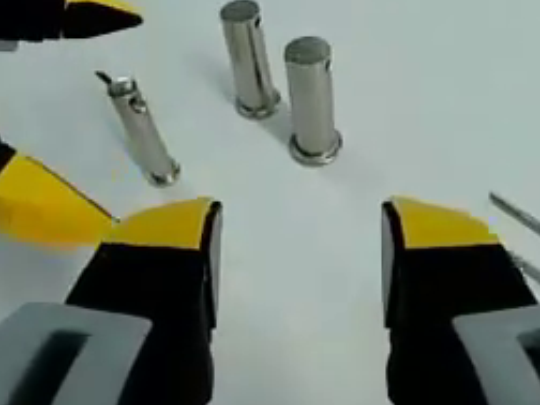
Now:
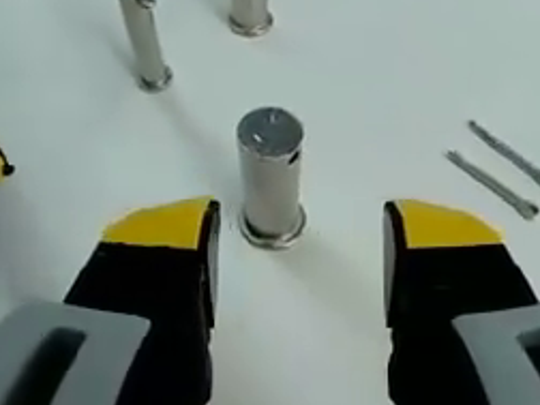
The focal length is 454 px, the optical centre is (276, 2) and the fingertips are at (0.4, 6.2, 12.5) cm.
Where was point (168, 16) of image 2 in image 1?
[172, 99]
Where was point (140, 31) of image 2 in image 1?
[140, 134]
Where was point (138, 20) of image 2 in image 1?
[135, 124]
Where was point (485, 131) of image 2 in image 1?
[506, 203]
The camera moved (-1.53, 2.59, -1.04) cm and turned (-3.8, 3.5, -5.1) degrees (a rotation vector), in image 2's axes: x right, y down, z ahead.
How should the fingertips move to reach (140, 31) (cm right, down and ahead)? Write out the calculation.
Same point in image 1: (140, 134)
Lens distortion: too large to triangulate
Depth by eye ≈ 20.2 cm
Right of the camera ≈ -6.3 cm
Down from the camera ≈ 1.3 cm
From the fingertips = (right, down, depth) − fingertips = (-6.3, 1.3, 20.2) − (0.4, 6.2, 12.5) = (-6.7, -4.9, 7.7) cm
Between the fingers? no
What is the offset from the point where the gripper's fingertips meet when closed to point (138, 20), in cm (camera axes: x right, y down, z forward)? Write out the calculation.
Same point in image 1: (135, 124)
Lens distortion: too large to triangulate
Depth by eye ≈ 19.8 cm
Right of the camera ≈ -6.3 cm
Down from the camera ≈ 0.8 cm
From the fingertips = (right, down, depth) − fingertips = (-6.3, 0.8, 19.8) − (0.4, 6.2, 12.5) = (-6.7, -5.4, 7.3) cm
Between the fingers? no
